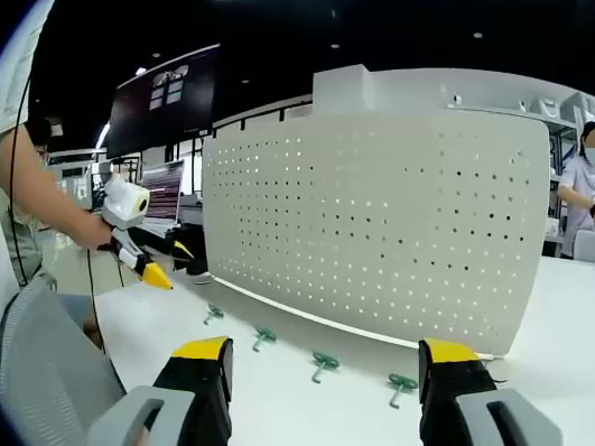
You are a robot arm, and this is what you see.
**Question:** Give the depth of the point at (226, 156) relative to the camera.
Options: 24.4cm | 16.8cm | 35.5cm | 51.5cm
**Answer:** 51.5cm

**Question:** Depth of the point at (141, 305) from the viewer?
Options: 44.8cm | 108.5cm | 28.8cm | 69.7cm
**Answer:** 44.8cm

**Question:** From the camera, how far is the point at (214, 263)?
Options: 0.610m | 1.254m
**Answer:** 0.610m

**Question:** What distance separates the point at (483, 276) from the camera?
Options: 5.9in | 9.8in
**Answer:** 9.8in

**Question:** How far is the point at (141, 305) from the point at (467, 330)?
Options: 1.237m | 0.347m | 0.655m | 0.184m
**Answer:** 0.655m

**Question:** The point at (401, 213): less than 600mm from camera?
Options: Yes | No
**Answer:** Yes

